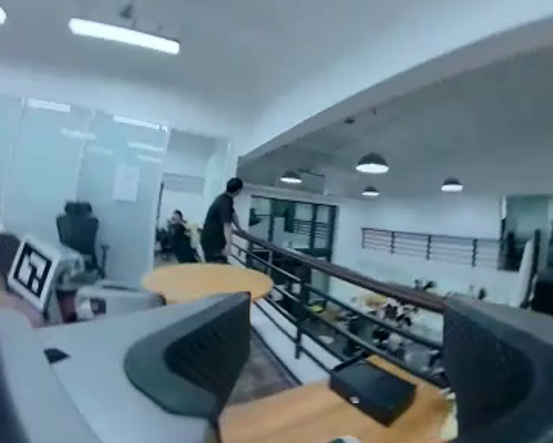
Is the distance from the camera to the point at (302, 29) smaller than the distance from the camera to the point at (184, 105)?
Answer: yes
Need depth of the point at (181, 6) from the camera.
Answer: ~2.18 m
Out of the point at (431, 9) and the point at (457, 88), which is closer in?
Answer: the point at (431, 9)
